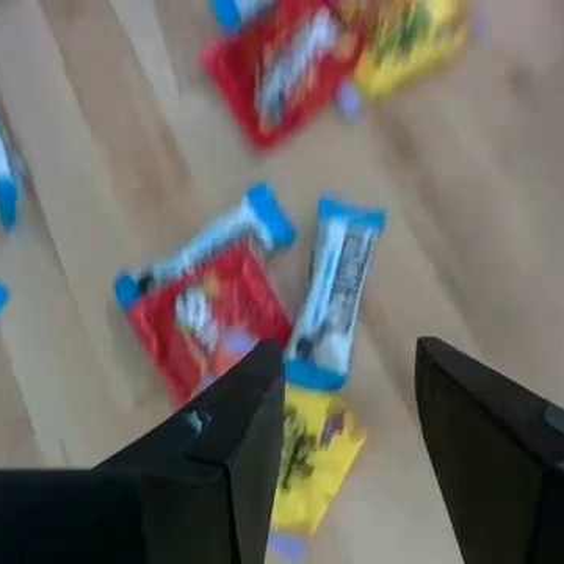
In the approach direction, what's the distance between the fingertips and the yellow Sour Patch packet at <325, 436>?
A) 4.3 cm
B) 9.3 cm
B)

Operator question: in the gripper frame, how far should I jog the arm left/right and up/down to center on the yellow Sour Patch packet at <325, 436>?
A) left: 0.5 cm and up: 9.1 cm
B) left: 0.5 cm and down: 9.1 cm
B)

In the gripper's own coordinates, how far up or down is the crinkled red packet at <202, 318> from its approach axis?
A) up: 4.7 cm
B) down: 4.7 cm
B)

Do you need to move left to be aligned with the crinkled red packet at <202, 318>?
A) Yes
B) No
A)

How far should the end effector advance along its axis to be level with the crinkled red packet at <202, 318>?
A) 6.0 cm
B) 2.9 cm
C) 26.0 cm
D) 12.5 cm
D)

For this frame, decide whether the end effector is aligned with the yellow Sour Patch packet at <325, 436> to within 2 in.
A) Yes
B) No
B)

